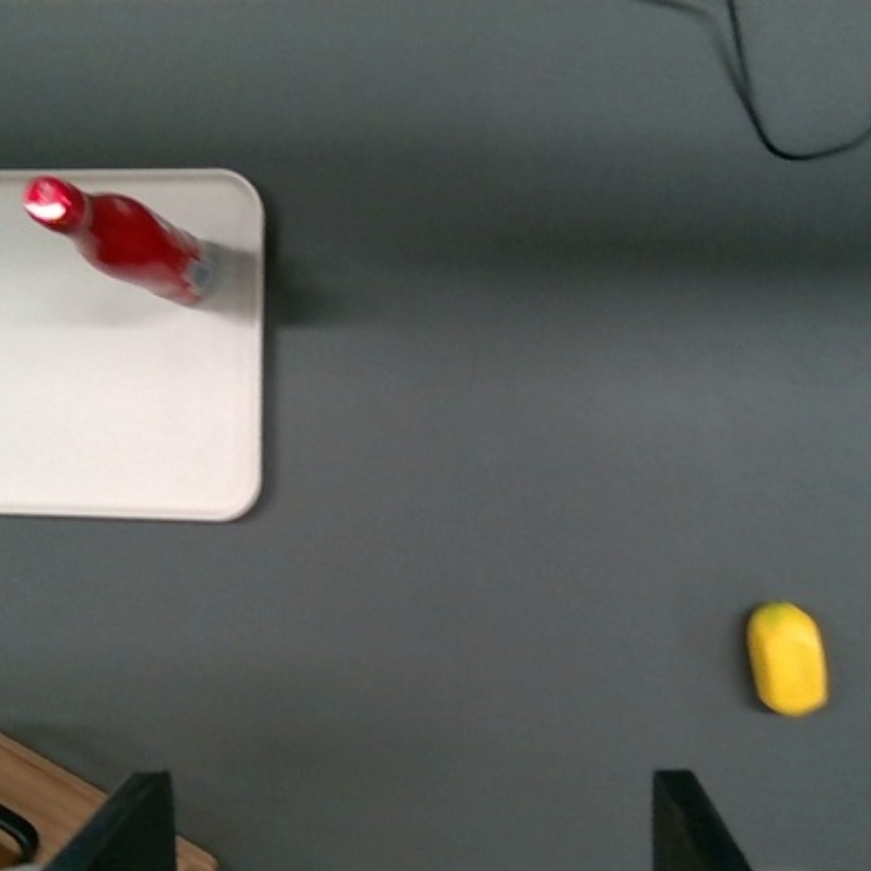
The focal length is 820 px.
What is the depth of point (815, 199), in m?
0.595
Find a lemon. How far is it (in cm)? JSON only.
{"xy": [785, 656], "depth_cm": 57.4}
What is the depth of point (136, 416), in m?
0.641
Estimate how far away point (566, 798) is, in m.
0.636
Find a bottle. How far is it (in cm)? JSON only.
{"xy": [121, 235], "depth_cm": 49.5}
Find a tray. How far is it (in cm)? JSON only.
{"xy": [24, 401], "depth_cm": 64.9}
